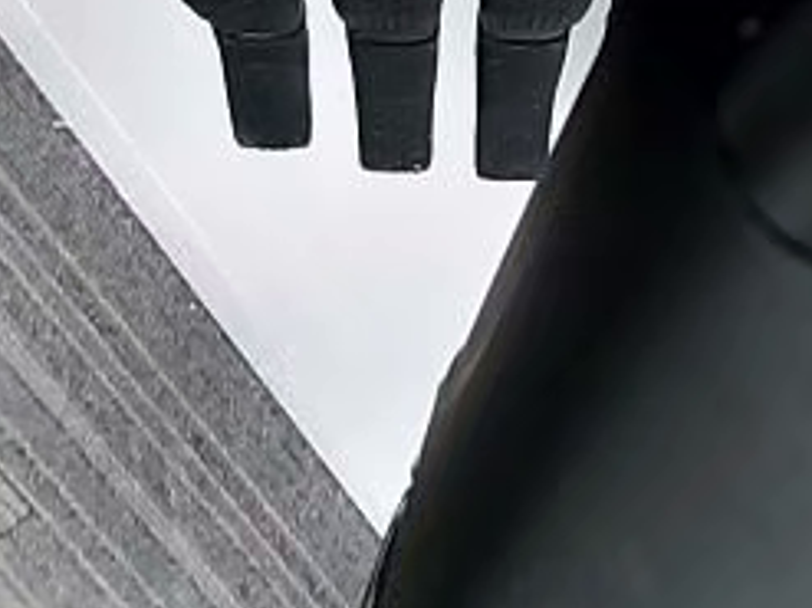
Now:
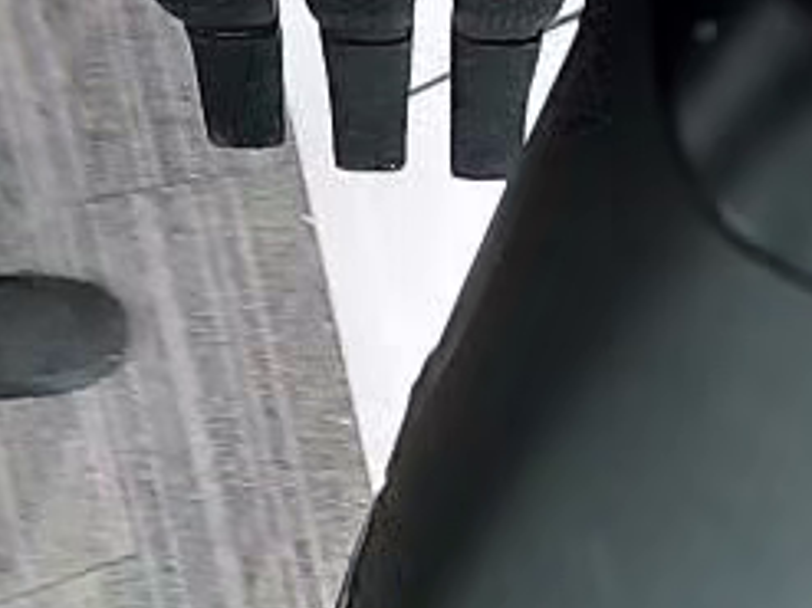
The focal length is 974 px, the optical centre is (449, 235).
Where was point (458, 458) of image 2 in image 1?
on the gripper
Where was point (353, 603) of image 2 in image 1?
on the gripper
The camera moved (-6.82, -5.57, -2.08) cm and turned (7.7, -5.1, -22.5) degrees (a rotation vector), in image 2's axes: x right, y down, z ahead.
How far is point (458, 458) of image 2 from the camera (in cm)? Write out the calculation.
In image 1: it moves with the camera, so can't triangulate
Depth: about 5.4 cm
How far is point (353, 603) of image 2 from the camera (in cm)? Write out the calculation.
In image 1: it moves with the camera, so can't triangulate
Depth: about 6.4 cm
